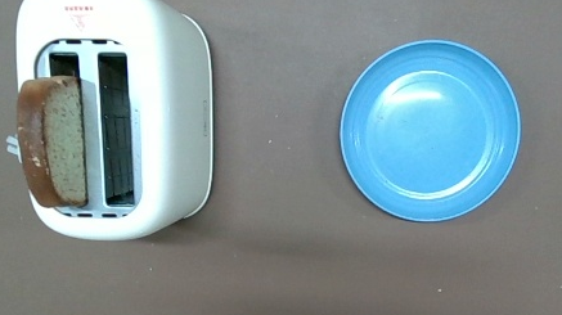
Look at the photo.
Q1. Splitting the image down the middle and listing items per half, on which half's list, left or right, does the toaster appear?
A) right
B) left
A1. B) left

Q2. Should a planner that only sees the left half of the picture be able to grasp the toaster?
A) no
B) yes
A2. B) yes

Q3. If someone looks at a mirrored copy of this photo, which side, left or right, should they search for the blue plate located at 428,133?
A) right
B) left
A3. B) left

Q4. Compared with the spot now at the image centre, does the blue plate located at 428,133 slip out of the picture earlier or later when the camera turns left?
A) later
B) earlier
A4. B) earlier

